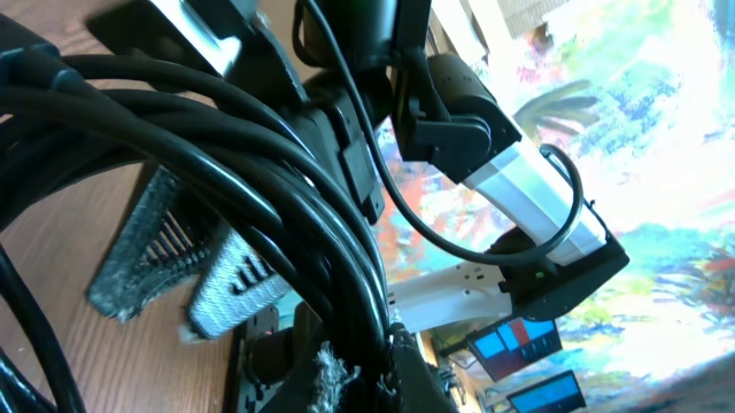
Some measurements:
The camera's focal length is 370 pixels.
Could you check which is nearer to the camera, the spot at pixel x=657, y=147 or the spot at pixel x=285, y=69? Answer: spot at pixel x=285, y=69
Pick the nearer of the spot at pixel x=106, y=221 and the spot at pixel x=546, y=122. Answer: spot at pixel x=106, y=221
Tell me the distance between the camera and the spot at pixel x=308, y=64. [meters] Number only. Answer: 0.225
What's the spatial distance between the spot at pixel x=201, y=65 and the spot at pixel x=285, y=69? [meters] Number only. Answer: 0.036
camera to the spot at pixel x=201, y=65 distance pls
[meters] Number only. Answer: 0.143
